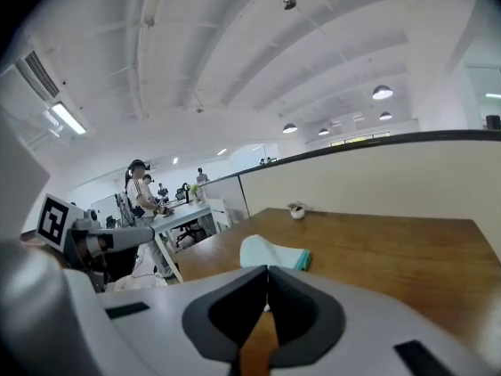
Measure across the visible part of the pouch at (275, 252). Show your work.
Real span ≈ 19.4 cm
Edge pixels: (240, 250), (310, 254)
Span in the image = √((310 - 240)² + (254 - 250)²) = 70 px
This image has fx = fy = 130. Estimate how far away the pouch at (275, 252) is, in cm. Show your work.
Distance from the camera = focal length · real span / span in the image = 130 · 19.4 / 70 = 36.0 cm
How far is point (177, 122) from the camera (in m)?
3.071
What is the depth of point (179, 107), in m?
2.977
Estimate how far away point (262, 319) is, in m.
0.198
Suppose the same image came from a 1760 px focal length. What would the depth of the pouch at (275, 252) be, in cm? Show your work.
Distance from the camera = focal length · real span / span in the image = 1760 · 19.4 / 70 = 487.8 cm
